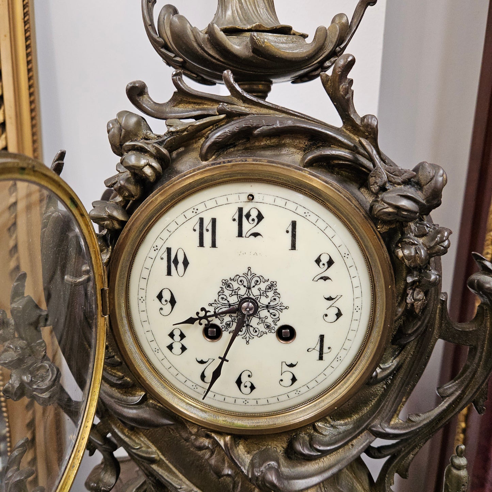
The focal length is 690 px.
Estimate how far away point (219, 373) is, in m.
0.277
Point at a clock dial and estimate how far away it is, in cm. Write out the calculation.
Location: (248, 298)
Opposite edges: (126, 297), (376, 302)
Size in the image = √((376 − 126)² + (302 − 297)²) = 250 px
True size ≈ 9.8 cm
Distance from the camera = focal length × true size / size in the image = 690 × 9.8 / 250 = 27.0 cm
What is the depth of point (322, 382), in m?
0.276
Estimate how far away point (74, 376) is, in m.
0.270
